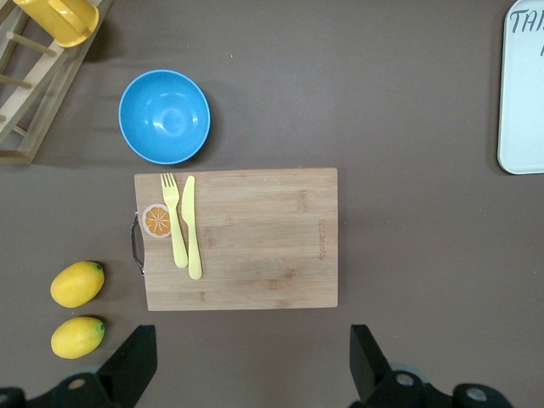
side-to-side offset of the orange seen at <155, 217> from fingertips
Answer: left by 18.5cm
sideways and vertical correction to aim the gripper at the bowl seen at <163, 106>?
Answer: left by 16.2cm and up by 18.7cm
Would a 90cm advance of the TCP along its approach vector fall short of the orange seen at <155, 217>? (Y/N)
Answer: N
